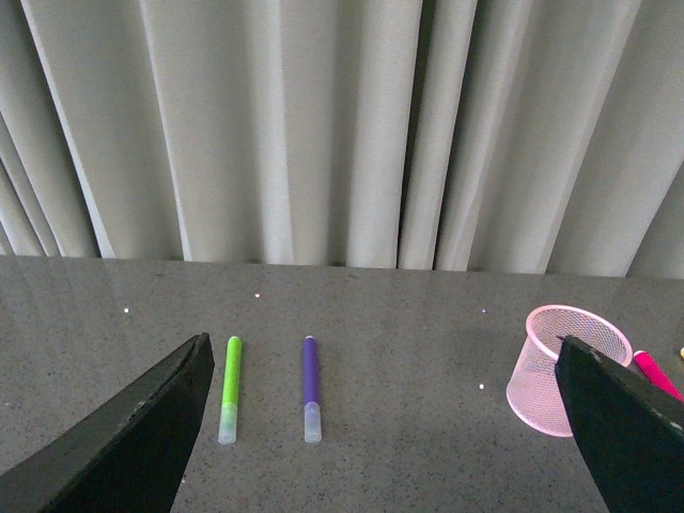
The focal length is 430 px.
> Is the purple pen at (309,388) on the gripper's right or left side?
Left, no doubt.
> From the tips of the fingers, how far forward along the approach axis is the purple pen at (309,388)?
0.239 m from the fingertips.
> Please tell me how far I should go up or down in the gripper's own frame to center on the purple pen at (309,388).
Go 0.263 m down.
